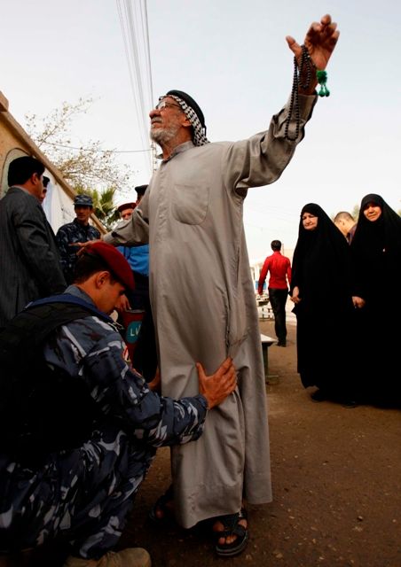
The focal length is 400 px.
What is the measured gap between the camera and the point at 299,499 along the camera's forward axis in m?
2.05

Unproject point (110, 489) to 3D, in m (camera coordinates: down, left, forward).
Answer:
(0.69, 0.30, 1.36)

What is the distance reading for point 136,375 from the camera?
1.33m

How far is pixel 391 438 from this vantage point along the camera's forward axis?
9.47ft

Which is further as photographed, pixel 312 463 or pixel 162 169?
pixel 312 463

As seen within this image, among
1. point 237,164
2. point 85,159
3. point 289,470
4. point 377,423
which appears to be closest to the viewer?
point 237,164

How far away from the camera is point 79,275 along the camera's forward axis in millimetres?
1486

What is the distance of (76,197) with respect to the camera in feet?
13.5

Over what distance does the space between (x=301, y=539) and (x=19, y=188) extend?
2.49m

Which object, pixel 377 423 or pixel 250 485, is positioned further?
pixel 377 423

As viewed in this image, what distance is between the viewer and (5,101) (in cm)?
321

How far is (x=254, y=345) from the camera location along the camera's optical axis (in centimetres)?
181

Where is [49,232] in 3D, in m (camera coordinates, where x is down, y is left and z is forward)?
(-0.34, 1.00, 2.66)

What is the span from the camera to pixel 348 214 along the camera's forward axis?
530 cm

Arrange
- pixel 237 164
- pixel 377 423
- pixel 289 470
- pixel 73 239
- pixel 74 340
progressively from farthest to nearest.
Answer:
1. pixel 73 239
2. pixel 377 423
3. pixel 289 470
4. pixel 237 164
5. pixel 74 340

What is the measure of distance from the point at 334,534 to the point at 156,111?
6.77ft

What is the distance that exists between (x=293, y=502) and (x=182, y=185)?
163cm

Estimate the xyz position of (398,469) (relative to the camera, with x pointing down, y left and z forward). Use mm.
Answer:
(1095, -1163, 2367)

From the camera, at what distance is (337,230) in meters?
4.04

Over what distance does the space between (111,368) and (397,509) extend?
1.64 m

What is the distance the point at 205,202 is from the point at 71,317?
0.74 m

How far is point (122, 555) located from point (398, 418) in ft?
9.01

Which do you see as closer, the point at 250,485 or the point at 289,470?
the point at 250,485
